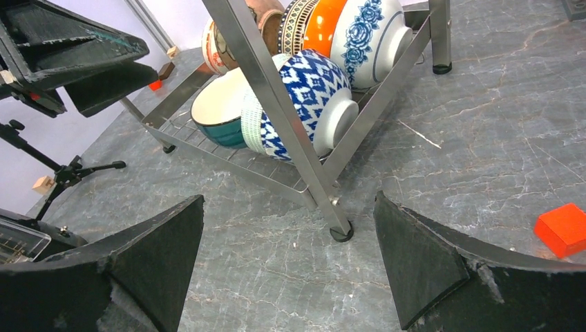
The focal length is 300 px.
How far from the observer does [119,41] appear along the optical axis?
22.9 centimetres

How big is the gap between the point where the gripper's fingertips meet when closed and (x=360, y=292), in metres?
0.156

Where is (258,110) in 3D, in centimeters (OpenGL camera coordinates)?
(-3.1, 5.4, -28.2)

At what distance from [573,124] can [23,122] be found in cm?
93.5

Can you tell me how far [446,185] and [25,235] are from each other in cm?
50.1

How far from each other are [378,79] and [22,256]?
19.02 inches

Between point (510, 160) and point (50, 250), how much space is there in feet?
1.803

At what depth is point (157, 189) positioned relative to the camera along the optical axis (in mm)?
484

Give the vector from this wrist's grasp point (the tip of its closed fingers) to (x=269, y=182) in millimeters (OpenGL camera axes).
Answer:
(-20, 2, -146)

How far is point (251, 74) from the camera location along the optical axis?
17.6cm

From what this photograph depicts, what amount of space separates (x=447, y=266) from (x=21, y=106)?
34.17 inches

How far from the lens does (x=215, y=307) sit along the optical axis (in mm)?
306

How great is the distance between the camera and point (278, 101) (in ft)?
0.606

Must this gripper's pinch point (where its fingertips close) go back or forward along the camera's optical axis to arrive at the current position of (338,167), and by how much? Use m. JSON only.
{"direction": "forward", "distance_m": 0.131}

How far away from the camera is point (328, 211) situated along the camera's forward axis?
265mm

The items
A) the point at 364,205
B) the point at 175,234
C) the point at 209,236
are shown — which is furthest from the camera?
the point at 209,236

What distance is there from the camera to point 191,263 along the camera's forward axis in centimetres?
13.0

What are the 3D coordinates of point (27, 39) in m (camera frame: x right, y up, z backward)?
(-0.183, 0.088, -0.206)

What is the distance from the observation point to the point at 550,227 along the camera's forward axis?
0.212 metres

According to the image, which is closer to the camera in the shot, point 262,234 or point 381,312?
point 381,312

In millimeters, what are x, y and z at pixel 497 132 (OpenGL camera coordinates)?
(211, 35, -303)

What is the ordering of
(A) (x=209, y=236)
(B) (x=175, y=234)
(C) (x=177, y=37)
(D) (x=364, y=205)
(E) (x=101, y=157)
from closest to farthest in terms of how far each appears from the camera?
(B) (x=175, y=234), (D) (x=364, y=205), (A) (x=209, y=236), (E) (x=101, y=157), (C) (x=177, y=37)

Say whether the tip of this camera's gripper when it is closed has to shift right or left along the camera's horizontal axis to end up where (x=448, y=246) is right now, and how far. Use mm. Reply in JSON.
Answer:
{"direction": "right", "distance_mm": 45}

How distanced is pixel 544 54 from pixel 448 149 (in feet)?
0.556

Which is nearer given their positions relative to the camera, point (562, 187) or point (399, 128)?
point (562, 187)

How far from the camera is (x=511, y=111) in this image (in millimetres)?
311
